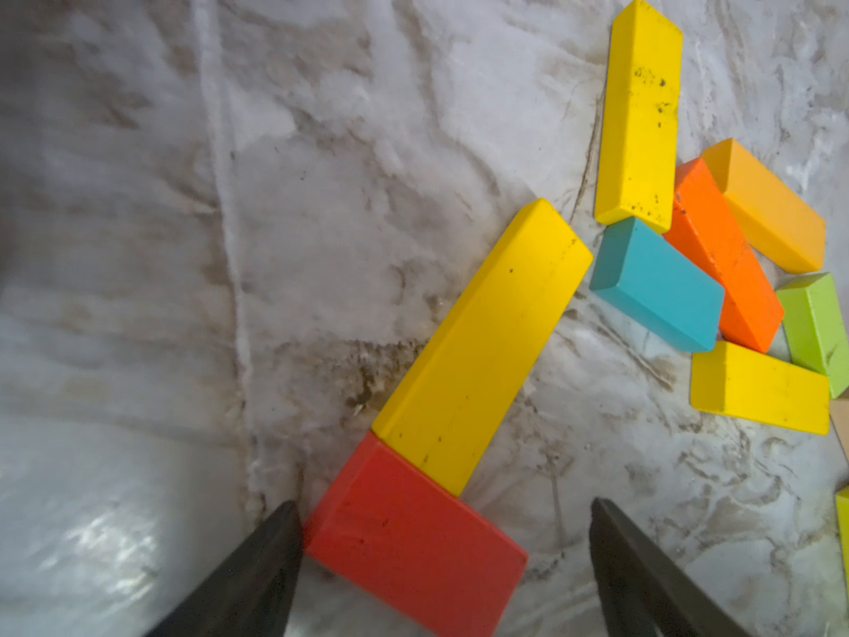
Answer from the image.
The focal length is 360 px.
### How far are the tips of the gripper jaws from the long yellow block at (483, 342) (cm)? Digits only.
4.7

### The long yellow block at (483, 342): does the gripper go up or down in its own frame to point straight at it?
up

